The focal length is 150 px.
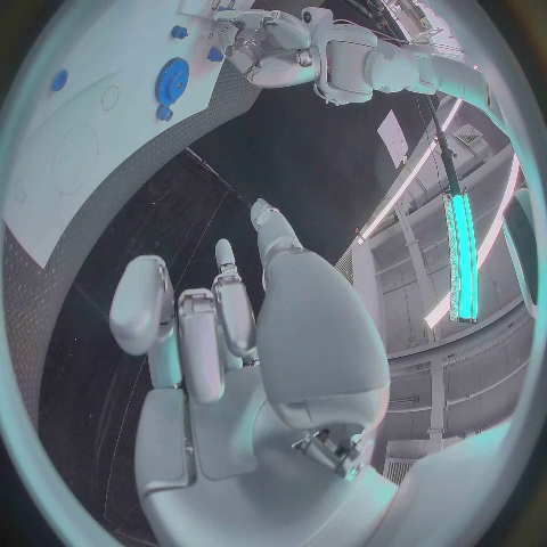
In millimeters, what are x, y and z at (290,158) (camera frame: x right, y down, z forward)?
(133, -561, 842)

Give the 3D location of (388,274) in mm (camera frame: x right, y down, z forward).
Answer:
(2315, 16, 2451)

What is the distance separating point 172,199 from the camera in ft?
2.14

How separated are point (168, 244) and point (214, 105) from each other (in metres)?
0.55

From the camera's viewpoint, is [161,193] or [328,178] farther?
[328,178]

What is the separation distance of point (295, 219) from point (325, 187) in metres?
0.27

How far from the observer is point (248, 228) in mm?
902

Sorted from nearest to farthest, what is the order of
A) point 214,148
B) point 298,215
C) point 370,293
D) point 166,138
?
point 166,138 < point 214,148 < point 298,215 < point 370,293

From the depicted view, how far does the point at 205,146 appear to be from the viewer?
0.77 metres

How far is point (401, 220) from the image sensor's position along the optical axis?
1.94 metres

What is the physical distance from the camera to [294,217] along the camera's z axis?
103.2cm

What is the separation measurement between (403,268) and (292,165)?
2753 millimetres

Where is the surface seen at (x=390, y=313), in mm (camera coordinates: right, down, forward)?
(2213, 595, 2242)

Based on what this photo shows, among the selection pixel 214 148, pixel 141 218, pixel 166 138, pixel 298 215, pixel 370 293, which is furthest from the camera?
pixel 370 293

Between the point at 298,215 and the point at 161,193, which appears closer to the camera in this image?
the point at 161,193

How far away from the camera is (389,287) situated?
2376mm

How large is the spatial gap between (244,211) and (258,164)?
0.25m

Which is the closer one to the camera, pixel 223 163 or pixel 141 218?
pixel 141 218

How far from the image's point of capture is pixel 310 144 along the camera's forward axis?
0.80 metres

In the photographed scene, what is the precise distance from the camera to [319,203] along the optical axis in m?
0.99

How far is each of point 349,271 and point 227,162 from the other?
1.83 meters

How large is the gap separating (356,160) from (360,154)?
49mm

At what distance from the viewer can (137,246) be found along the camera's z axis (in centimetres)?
54.7
